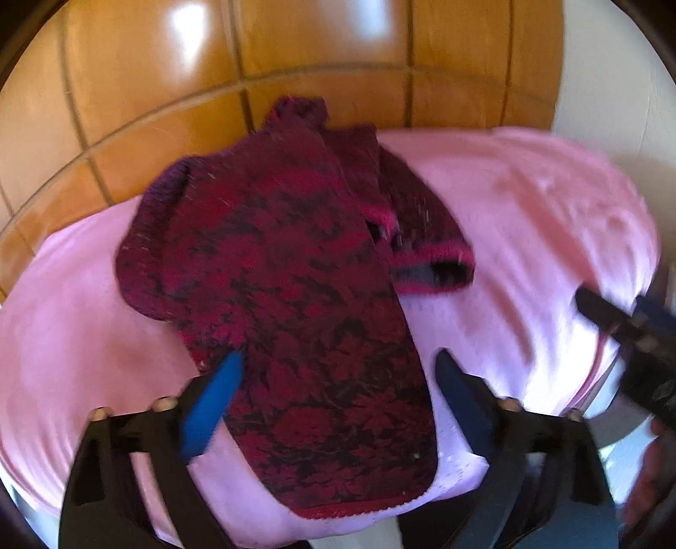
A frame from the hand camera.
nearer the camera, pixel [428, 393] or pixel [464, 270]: pixel [428, 393]
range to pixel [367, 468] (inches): 4
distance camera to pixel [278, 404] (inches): 4
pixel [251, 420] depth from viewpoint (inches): 4
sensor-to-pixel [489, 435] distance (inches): 2
